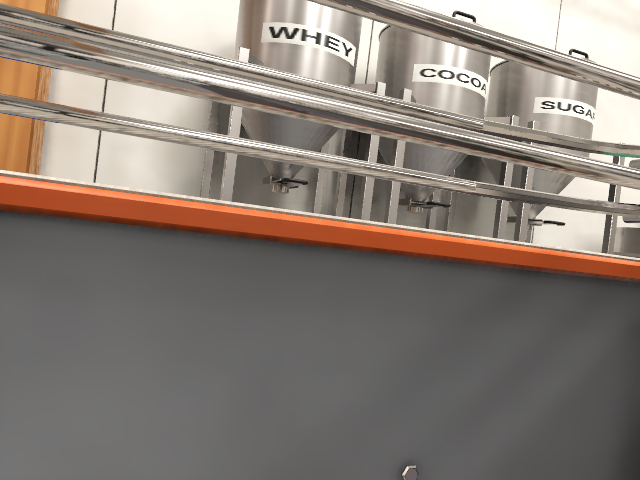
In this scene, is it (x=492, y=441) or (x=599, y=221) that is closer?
(x=492, y=441)

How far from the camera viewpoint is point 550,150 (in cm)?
23.4

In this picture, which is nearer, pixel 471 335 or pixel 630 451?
pixel 471 335

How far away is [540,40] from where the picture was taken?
112.99 inches

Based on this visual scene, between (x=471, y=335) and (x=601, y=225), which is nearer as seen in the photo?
(x=471, y=335)

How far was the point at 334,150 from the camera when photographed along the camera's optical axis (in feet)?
8.054

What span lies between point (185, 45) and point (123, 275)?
2.250 metres

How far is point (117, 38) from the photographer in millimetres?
274

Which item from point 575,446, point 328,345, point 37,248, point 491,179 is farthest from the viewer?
point 491,179

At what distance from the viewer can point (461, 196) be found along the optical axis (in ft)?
8.955

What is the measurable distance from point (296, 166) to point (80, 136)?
893 mm

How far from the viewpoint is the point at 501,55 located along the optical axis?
22.3 cm

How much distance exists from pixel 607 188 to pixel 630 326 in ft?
10.812

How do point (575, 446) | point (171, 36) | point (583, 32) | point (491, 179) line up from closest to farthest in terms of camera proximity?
1. point (575, 446)
2. point (171, 36)
3. point (491, 179)
4. point (583, 32)

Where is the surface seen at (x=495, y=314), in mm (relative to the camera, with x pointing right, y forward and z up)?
(76, 221, -32)

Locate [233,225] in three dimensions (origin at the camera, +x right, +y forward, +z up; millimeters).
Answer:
(-30, 174, 5)

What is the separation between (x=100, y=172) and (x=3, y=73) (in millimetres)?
489

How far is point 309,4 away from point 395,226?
177.4 cm

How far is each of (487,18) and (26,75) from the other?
7.342 feet

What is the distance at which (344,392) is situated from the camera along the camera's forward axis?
19.7cm

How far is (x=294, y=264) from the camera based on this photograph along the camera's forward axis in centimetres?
18.7

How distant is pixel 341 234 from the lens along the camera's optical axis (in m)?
0.189

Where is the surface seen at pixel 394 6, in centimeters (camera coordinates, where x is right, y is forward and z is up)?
(2.9, 20.0, 9.2)
